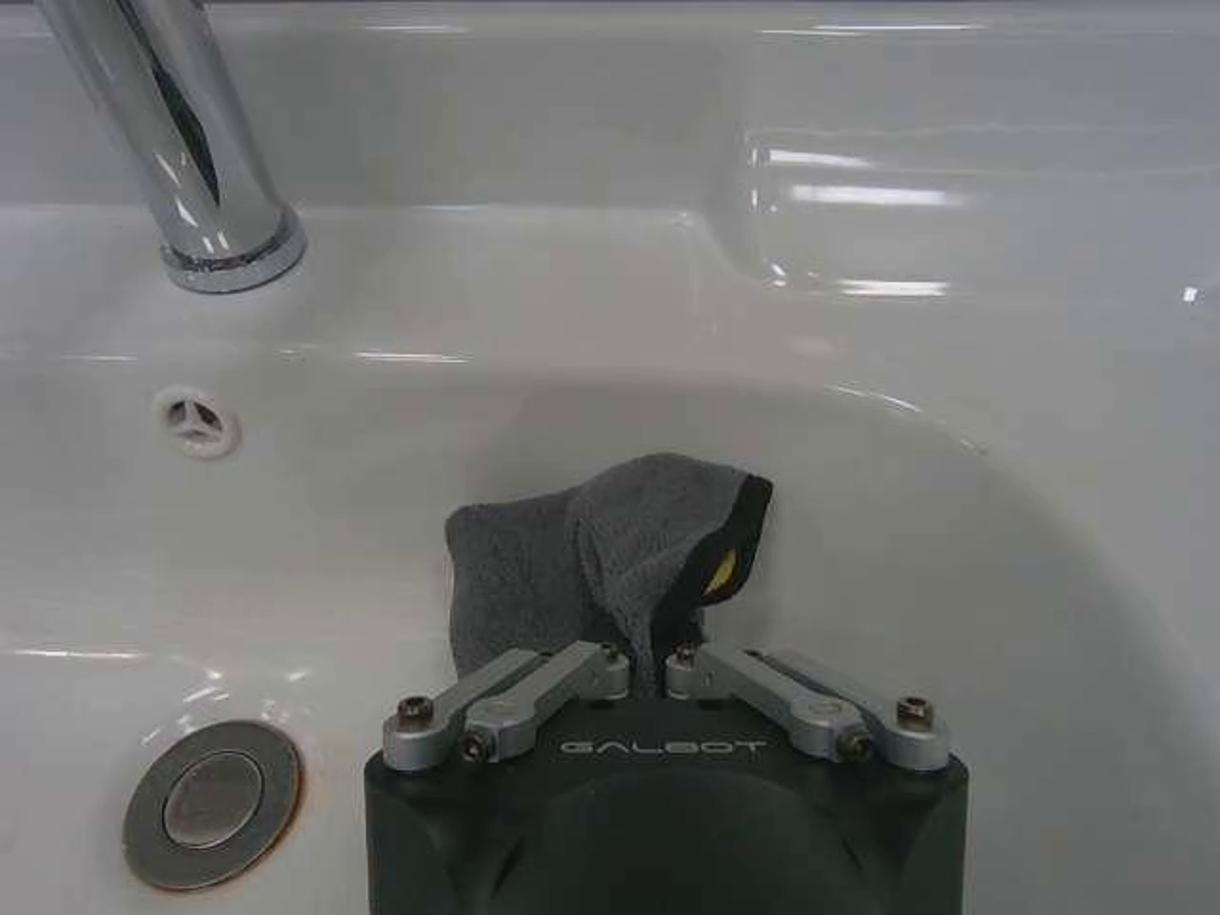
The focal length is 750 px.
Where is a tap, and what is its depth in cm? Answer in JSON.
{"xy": [174, 143], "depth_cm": 23.3}
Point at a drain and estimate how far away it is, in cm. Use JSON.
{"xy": [212, 803], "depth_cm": 26.1}
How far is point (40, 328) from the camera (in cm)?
25.3
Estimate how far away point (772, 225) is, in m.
0.27
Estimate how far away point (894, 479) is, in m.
0.21
